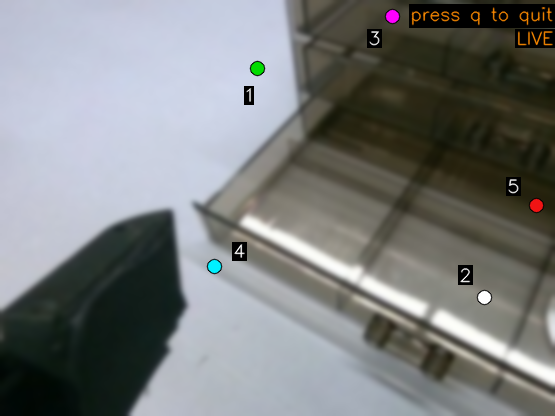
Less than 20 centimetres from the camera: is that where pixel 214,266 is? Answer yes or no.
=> no
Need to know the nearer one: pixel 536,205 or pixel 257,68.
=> pixel 536,205
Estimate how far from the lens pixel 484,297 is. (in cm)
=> approximately 20.5 centimetres
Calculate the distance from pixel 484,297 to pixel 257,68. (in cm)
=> approximately 22.5 centimetres
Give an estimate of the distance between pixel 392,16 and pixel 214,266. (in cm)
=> approximately 14.2 centimetres
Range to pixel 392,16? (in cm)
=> approximately 19.4 centimetres
